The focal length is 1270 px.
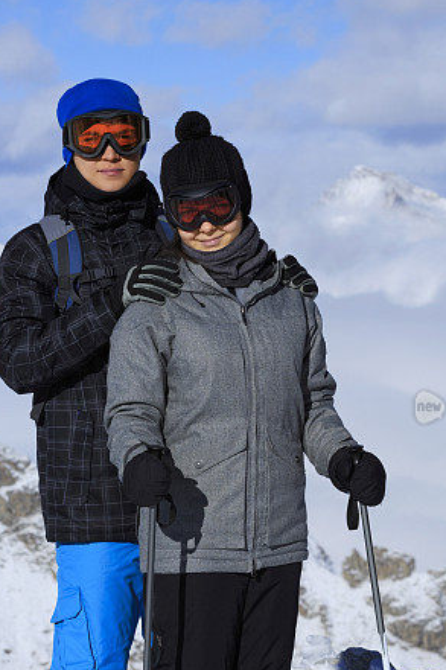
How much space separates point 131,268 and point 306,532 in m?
1.17

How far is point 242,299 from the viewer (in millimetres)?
4592

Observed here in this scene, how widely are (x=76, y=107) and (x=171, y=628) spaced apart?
2048 mm

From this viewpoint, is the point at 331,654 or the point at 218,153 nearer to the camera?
the point at 218,153

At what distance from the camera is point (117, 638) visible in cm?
481

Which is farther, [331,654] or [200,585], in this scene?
[331,654]

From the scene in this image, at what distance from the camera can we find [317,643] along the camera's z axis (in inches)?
613

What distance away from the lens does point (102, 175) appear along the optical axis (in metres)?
4.92

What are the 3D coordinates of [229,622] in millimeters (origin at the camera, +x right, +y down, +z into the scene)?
(21, 1018, 4446)

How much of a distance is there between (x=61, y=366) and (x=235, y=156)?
99 centimetres

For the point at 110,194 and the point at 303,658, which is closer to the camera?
the point at 110,194

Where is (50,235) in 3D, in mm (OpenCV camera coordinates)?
(-655, -379, 4868)

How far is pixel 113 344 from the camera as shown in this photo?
177 inches

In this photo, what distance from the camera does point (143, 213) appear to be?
501 cm

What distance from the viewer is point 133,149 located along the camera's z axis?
4.97m

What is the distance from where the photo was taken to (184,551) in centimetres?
444

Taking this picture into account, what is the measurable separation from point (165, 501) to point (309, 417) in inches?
32.5

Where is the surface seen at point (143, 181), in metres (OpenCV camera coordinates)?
(-0.31, -0.60, 5.03)

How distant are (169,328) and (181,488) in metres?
0.56

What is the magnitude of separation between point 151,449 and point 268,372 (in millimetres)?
561

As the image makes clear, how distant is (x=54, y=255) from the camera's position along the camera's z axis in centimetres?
484
